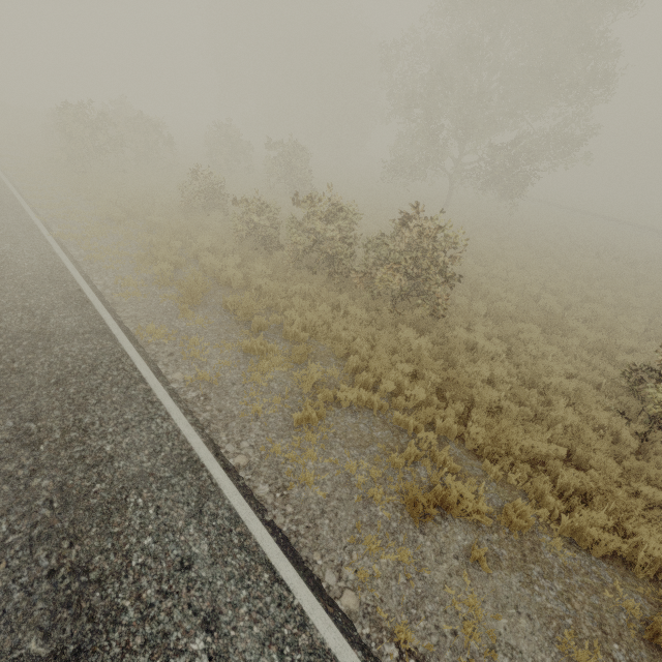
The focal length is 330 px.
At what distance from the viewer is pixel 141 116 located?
2159cm

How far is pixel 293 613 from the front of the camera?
353 cm

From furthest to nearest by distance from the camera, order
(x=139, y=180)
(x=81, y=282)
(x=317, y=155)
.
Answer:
(x=317, y=155) → (x=139, y=180) → (x=81, y=282)

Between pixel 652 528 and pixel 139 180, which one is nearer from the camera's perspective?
pixel 652 528

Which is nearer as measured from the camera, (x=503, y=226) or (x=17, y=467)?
(x=17, y=467)

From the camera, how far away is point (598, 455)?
6.16 m

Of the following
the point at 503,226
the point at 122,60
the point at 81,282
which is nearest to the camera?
the point at 81,282

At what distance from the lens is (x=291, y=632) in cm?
339

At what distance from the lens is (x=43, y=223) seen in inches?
456

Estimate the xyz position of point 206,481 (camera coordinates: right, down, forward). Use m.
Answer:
(-1.74, 2.10, 4.61)

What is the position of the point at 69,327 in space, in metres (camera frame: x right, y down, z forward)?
(-5.46, -0.08, 6.92)

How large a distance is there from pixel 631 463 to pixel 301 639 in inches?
272

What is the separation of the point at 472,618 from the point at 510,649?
1.43ft

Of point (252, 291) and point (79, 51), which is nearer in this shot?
point (252, 291)

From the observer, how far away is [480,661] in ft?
11.7

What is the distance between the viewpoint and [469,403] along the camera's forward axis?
7.26 metres

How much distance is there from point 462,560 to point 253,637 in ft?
9.04

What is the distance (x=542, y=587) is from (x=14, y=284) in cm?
1176

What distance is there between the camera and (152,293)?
29.5ft

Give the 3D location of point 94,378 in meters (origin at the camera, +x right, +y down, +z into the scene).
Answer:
(-4.18, 0.83, 5.85)

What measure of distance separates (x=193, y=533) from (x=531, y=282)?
15231 mm
